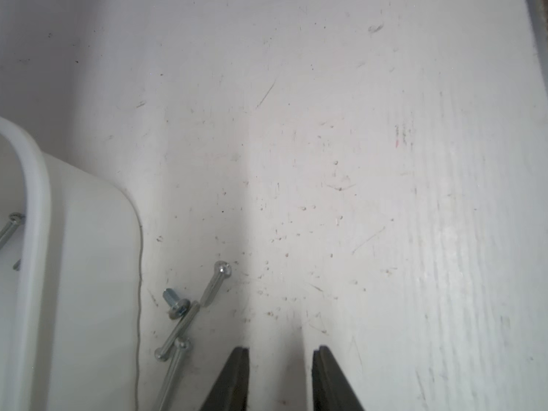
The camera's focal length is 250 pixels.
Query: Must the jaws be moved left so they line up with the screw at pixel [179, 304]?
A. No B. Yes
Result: B
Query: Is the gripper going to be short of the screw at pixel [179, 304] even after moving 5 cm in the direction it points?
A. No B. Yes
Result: A
